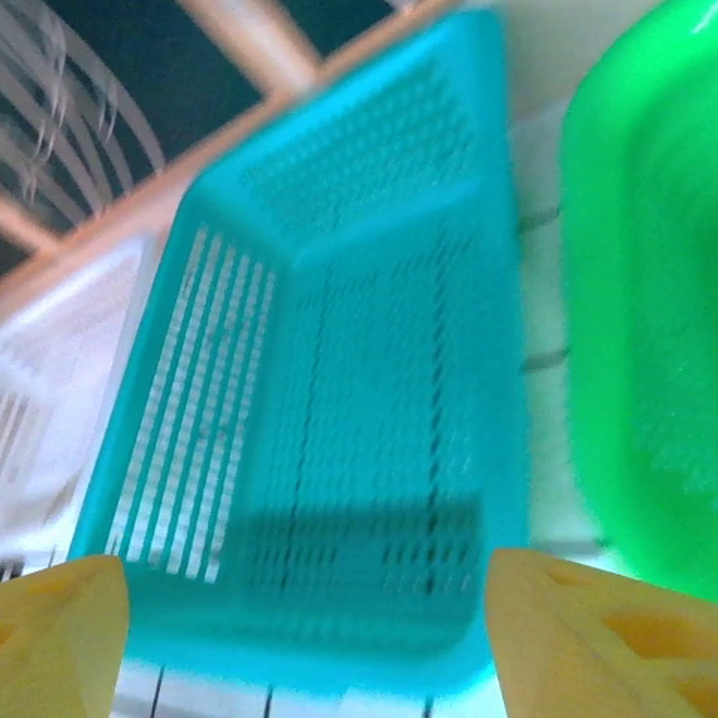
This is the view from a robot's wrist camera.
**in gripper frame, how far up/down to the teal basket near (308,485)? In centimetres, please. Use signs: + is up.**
-16.8

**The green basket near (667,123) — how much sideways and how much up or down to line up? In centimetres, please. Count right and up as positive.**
(+16.2, +5.3)

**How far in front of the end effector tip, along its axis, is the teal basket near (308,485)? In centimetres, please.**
24.0

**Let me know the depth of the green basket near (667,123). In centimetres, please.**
25.4

